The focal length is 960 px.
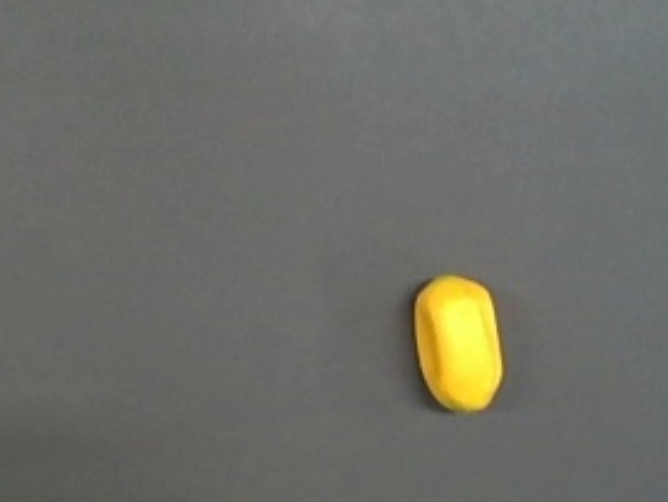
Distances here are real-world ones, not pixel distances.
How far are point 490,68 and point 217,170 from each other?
0.17m

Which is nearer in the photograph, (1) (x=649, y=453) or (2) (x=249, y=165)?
(2) (x=249, y=165)

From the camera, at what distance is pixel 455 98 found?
23.10 inches

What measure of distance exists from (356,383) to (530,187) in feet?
0.52

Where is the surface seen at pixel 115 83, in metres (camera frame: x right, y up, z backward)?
(-0.130, 0.099, -0.564)

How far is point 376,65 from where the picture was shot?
58.0 cm

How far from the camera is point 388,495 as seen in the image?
60.9 cm

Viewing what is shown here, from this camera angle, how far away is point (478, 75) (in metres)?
0.59

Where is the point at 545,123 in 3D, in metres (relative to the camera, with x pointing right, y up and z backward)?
(0.123, 0.075, -0.594)

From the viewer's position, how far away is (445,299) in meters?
0.56

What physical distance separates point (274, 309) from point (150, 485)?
0.14m

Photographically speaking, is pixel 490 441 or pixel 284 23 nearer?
pixel 284 23

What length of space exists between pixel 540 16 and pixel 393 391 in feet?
0.79

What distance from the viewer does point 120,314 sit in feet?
1.90

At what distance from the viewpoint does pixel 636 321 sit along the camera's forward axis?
2.012 feet

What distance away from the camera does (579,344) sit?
0.61 meters

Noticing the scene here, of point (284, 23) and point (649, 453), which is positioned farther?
point (649, 453)

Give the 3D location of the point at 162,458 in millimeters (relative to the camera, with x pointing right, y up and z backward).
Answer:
(-109, -131, -591)

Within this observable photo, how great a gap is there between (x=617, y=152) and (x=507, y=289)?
4.07 inches

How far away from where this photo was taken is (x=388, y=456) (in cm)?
60.6

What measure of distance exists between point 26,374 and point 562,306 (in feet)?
1.10
